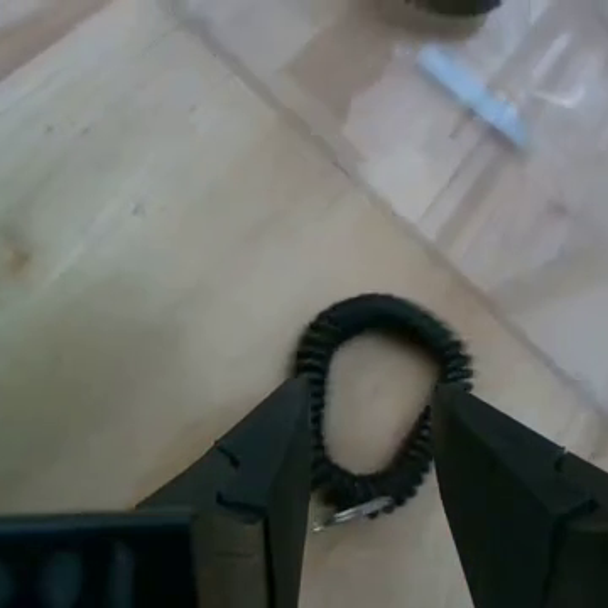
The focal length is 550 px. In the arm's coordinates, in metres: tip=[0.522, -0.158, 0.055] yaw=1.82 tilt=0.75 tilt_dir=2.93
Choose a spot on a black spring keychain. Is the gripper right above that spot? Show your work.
Black spring keychain: at (367, 404)
Going straight down, the gripper lands at: (325, 419)
Offset right in the picture: about 0.011 m
Offset up in the picture: about 0.004 m
Picture right, in the arm's axes = (cos(yaw), sin(yaw)) = (cos(1.82), sin(1.82)) = (-0.247, 0.969)
Picture up, in the arm's axes = (-sin(yaw), cos(yaw)) = (-0.969, -0.247)
Move = offset right * picture right + offset up * picture up = 0.011 * (-0.247, 0.969) + 0.004 * (-0.969, -0.247) = (-0.007, 0.010) m
Target = tip + move = (0.522, -0.158) + (-0.007, 0.010) = (0.515, -0.148) m
Length of the move = sqrt((-0.007)^2 + 0.010^2) = 0.012 m
Lined up (within 0.02 m)? 0.012 < 0.02, so yes
